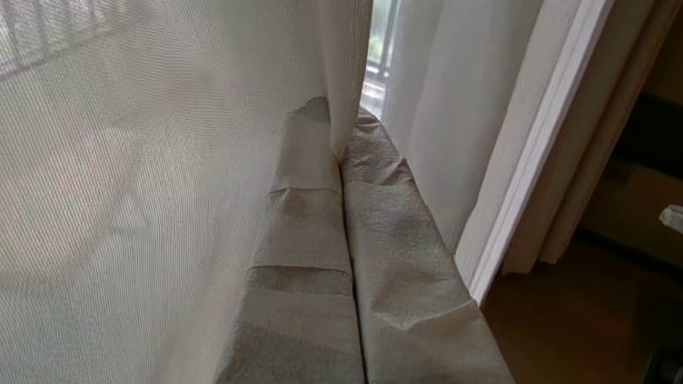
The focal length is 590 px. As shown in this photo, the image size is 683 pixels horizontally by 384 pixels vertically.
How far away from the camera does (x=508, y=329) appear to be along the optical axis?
76.64 inches

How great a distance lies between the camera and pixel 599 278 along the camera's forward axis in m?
2.194

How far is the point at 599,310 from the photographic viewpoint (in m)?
2.092

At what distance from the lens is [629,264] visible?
227.6 cm

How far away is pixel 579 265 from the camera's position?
2216 millimetres

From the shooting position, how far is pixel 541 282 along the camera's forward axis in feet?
6.974

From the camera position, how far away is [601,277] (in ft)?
7.226

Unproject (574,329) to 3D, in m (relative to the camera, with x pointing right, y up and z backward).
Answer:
(0.731, -0.439, -2.013)

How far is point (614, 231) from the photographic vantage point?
2187mm

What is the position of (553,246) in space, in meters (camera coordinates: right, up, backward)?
(0.704, -0.183, -2.108)

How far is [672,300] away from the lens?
7.194ft
